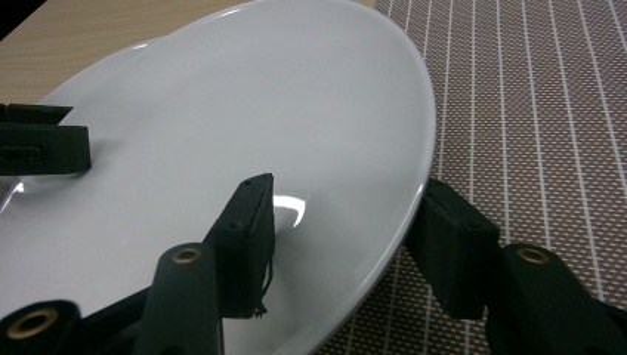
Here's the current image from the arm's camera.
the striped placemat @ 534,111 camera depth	0.144 m.
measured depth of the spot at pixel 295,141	0.133 m.
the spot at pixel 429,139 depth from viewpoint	0.090 m.
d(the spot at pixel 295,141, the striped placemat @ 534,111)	0.109 m.
